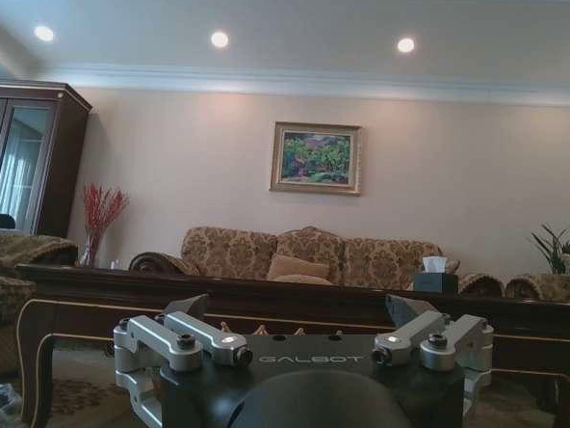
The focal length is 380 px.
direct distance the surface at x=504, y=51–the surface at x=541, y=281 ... 209.1 cm
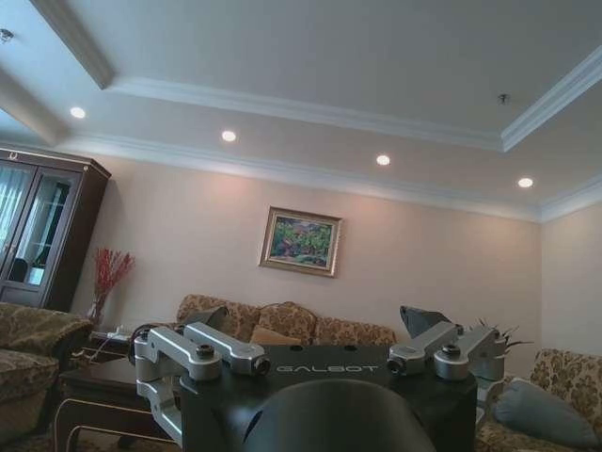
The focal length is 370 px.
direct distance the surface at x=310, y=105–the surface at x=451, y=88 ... 111.6 cm
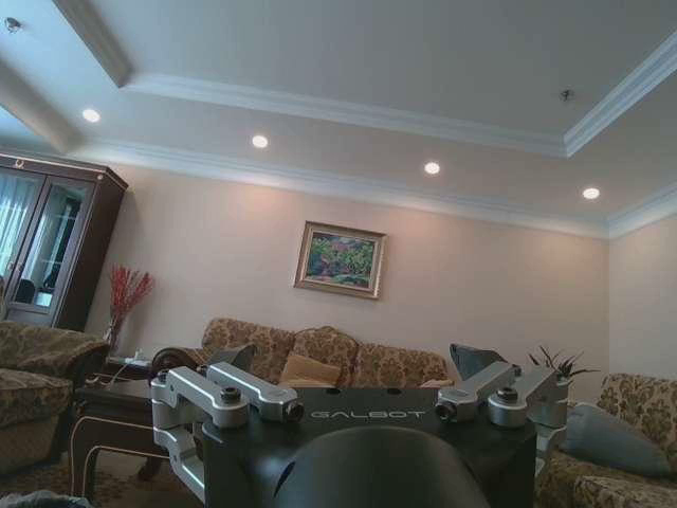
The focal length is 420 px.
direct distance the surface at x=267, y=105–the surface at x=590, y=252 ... 335.6 cm
